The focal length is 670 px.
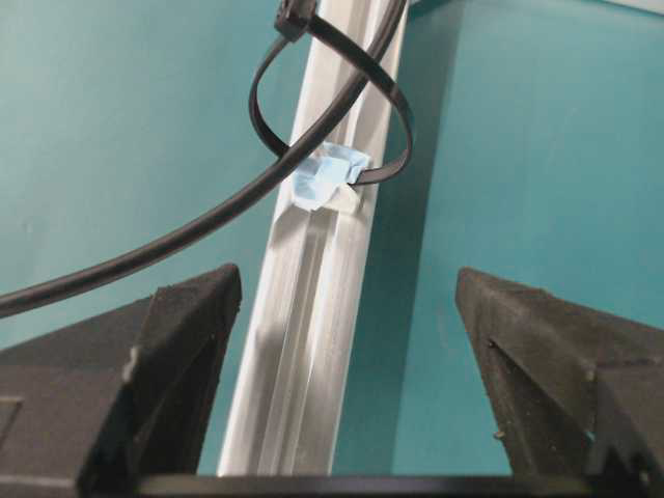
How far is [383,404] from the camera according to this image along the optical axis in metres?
0.21

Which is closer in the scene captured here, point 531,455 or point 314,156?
point 531,455

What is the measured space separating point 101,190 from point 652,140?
0.20 m

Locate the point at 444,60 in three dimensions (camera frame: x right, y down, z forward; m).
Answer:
(0.045, -0.076, 0.259)

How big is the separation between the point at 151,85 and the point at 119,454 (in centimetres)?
18.0

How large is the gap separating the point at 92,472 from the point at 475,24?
238mm

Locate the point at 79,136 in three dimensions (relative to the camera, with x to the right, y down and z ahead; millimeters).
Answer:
(-85, -42, 230)

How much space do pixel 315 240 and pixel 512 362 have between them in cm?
8.9

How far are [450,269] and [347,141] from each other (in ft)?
0.18

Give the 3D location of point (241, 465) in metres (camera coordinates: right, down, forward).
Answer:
(-0.023, 0.056, 0.183)

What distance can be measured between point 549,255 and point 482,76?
0.247ft

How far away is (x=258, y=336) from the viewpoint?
195 millimetres

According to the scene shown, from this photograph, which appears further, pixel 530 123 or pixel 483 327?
pixel 530 123

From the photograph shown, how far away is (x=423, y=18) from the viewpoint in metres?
0.27

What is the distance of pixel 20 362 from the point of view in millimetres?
90

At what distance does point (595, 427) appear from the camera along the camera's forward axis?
9.3 cm

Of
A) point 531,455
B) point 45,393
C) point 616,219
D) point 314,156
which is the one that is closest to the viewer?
point 45,393

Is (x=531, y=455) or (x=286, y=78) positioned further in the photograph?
(x=286, y=78)

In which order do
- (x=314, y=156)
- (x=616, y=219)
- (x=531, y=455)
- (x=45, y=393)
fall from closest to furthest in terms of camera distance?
(x=45, y=393) → (x=531, y=455) → (x=314, y=156) → (x=616, y=219)

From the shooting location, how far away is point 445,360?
21.5 centimetres

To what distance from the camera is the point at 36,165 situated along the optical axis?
225 millimetres

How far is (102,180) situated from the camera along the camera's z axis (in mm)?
225

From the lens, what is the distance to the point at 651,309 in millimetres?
229
